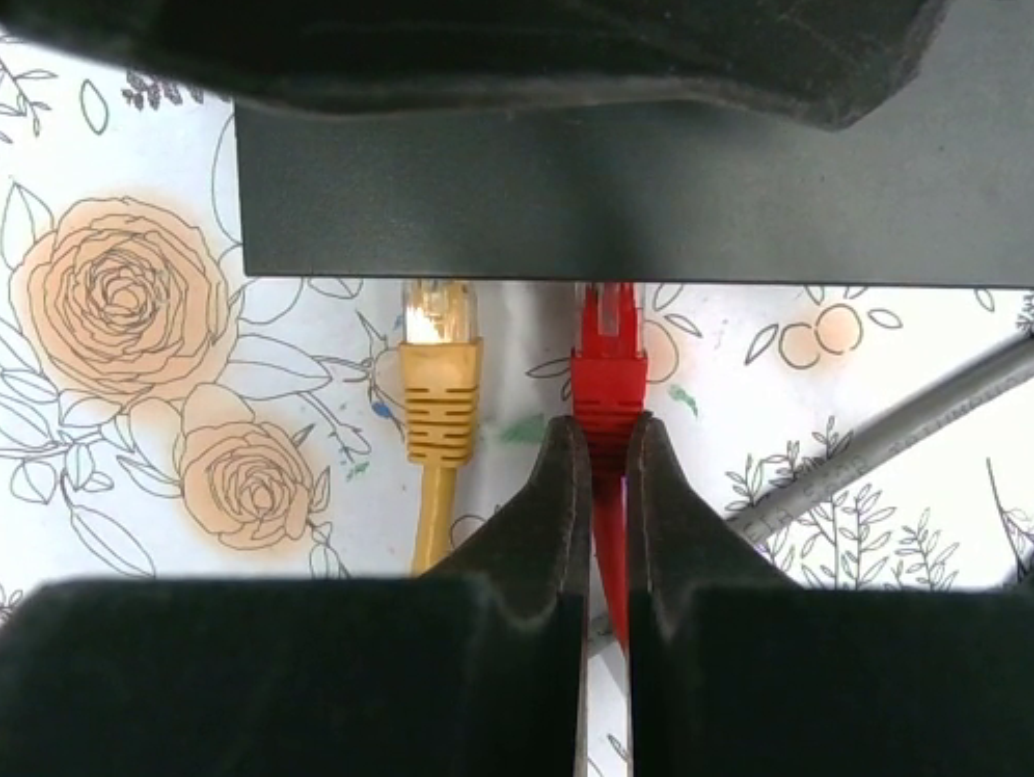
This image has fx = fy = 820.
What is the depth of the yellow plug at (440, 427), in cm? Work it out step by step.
Real size ≈ 1.1 cm
Opposite edges: (407, 427), (474, 427)
Size in the image = 474 − 407 = 67 px
Distance = focal length × real size / size in the image = 820 × 1.1 / 67 = 13.5 cm
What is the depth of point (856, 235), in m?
0.125
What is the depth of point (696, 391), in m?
0.157
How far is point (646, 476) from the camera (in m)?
0.111
